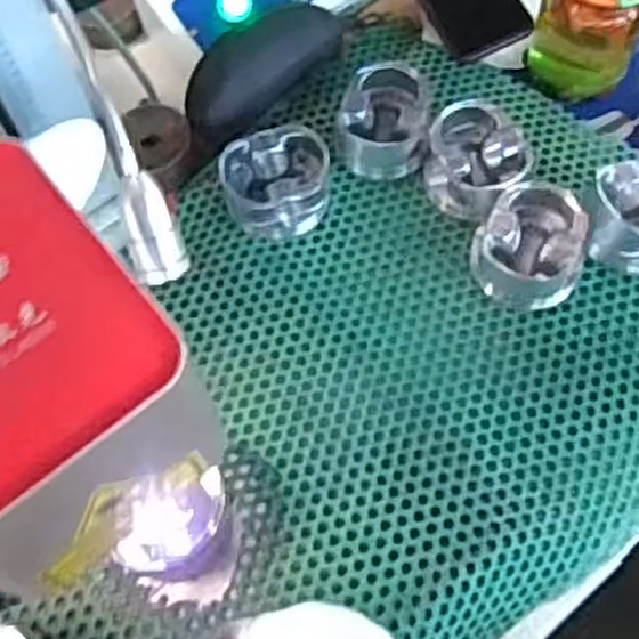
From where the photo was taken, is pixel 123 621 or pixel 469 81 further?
pixel 469 81

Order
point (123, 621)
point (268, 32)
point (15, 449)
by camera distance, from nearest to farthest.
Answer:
point (15, 449), point (123, 621), point (268, 32)

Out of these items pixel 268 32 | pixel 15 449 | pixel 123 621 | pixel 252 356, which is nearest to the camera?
pixel 15 449

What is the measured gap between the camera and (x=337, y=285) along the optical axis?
2.325ft

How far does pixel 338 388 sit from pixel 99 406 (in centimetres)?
40.5

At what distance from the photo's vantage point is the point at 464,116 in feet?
2.383

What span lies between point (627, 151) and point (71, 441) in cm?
61.6

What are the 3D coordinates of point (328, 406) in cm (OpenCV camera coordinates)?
(0.6, 6.4, 66.2)

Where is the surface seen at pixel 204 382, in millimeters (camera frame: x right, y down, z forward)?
(-85, 47, 669)

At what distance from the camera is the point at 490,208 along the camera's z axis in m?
0.683

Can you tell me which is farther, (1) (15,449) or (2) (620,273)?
(2) (620,273)

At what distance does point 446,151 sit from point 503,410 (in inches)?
8.15

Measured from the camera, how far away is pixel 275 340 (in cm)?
68.5

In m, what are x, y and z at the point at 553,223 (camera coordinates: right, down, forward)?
(0.182, -0.075, 0.687)

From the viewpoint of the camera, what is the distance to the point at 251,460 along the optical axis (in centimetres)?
65.0

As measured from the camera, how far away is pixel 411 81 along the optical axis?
72.0cm

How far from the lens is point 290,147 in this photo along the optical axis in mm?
720

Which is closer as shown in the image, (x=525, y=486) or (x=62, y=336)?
(x=62, y=336)

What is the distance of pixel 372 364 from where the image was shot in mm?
676

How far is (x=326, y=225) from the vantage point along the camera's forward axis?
730mm

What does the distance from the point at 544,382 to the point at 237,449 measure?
0.232 metres

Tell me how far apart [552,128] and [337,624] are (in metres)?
0.457

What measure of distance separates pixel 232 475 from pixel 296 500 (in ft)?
0.168
